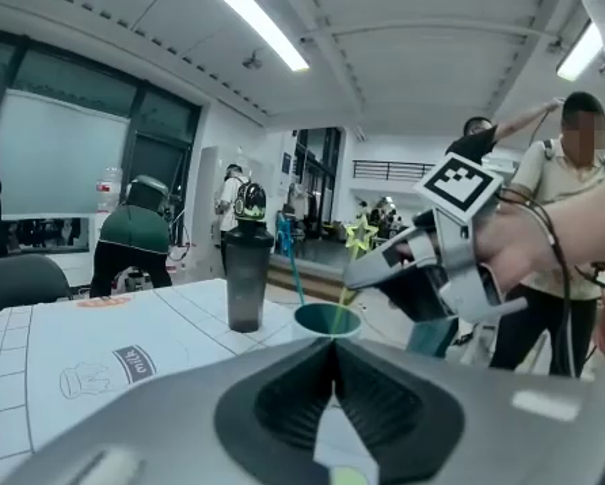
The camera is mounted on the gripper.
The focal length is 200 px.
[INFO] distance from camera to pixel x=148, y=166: 244 centimeters
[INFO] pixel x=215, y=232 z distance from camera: 274 centimeters
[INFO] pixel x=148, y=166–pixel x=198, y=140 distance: 82 centimeters
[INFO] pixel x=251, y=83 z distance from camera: 256 centimeters
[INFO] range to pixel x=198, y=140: 278 centimeters
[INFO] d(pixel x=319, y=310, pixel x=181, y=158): 349 centimeters
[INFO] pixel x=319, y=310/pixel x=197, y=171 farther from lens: pixel x=197, y=171
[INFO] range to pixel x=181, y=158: 283 centimeters
